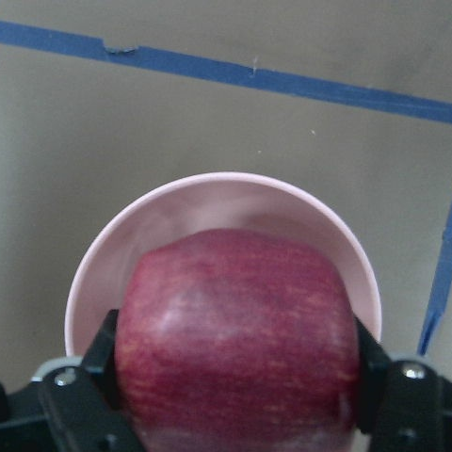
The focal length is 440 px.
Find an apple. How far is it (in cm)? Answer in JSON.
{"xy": [236, 353], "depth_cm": 10.9}
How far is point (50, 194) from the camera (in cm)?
20.9
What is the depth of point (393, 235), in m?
0.22
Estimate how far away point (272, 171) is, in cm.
21.5
